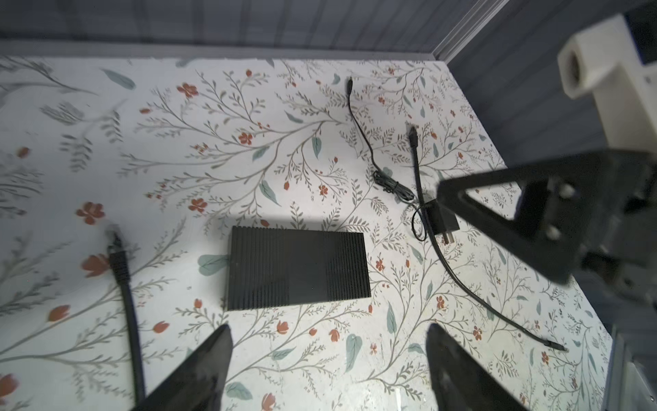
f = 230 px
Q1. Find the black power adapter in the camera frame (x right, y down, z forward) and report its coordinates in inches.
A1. (6.5, 0.8, 13.6)

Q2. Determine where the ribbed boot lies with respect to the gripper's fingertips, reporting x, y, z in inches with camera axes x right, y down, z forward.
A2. (-6.1, -0.3, 3.0)

